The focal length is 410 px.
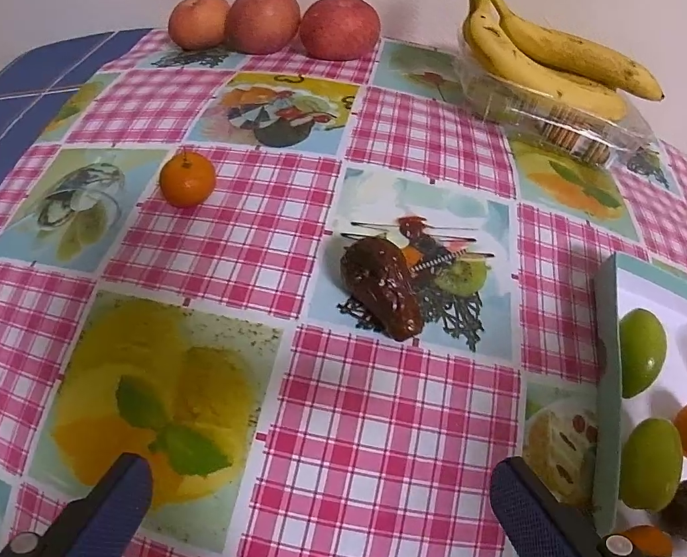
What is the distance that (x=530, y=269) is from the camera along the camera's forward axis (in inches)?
9.44

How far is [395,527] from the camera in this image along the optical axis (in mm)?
153

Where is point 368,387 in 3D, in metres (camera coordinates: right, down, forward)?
(0.012, 0.052, 0.189)

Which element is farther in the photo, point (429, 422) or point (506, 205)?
point (506, 205)

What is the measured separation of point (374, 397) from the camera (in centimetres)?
18.7

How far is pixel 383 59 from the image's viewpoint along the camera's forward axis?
0.382 meters

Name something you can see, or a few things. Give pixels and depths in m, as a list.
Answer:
- dark avocado (383, 286): 0.193 m
- tray (607, 401): 0.178 m

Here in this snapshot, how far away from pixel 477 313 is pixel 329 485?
122 millimetres

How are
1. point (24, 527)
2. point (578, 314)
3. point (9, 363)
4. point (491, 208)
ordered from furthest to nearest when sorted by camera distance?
1. point (491, 208)
2. point (578, 314)
3. point (9, 363)
4. point (24, 527)

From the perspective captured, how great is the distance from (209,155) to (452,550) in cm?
28.3

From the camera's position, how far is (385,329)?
20.7cm

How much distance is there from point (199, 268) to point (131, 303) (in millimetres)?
43

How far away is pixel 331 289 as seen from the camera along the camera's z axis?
218mm

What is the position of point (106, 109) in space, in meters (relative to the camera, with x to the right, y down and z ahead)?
(-0.209, -0.163, 0.302)

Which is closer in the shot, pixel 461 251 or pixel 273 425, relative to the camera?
pixel 273 425

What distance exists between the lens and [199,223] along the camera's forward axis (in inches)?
9.34

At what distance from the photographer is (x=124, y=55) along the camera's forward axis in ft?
1.244

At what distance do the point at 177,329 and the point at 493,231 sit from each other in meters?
0.200
